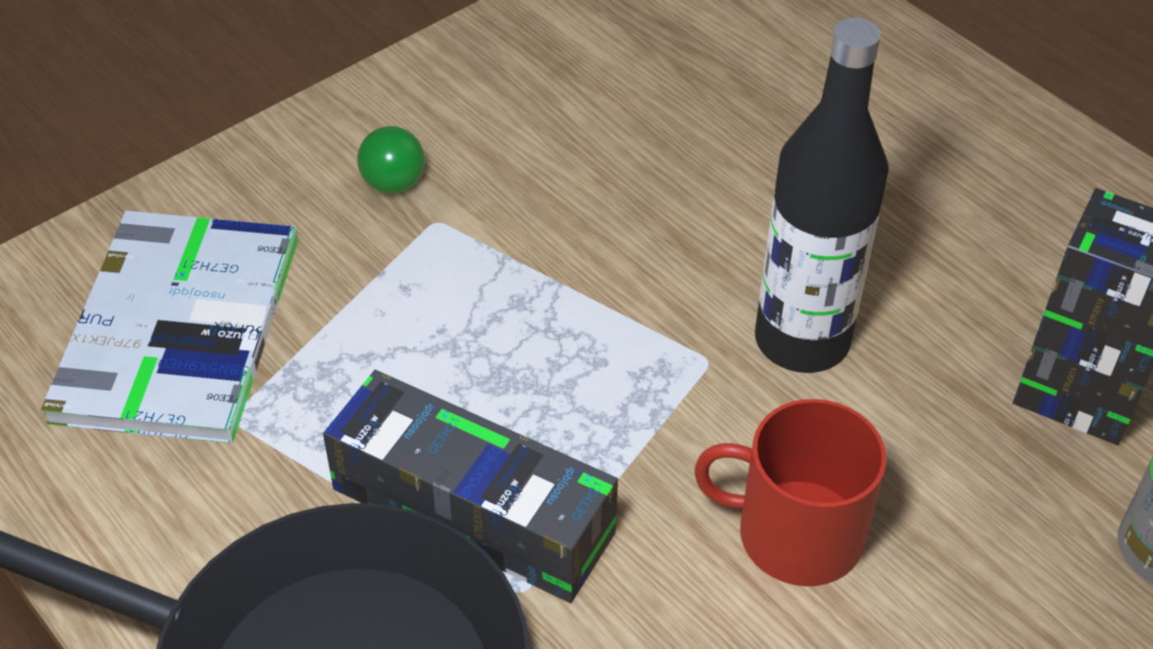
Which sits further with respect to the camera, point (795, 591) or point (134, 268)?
point (134, 268)

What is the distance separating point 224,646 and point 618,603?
0.27m

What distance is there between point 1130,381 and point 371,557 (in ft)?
1.81

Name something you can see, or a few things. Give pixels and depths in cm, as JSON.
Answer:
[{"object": "book", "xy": [173, 328], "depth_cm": 122.9}]

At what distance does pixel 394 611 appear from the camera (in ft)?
3.55

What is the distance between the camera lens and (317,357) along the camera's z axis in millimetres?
1233

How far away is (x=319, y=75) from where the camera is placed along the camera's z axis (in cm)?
251.7

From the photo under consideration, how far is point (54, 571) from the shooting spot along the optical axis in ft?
3.41

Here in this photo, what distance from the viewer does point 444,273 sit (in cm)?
129.1

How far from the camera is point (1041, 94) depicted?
1.44 m

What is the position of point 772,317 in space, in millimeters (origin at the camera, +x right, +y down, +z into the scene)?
(148, -5, 1201)

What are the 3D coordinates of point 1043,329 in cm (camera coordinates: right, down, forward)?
(33.4, 0.3, 114.0)

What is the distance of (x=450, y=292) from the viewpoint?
1.28 m

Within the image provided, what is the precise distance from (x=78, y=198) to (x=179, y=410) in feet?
4.14

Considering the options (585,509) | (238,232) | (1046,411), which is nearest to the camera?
(585,509)

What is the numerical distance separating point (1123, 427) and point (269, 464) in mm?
626

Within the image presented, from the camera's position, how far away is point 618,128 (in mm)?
1407
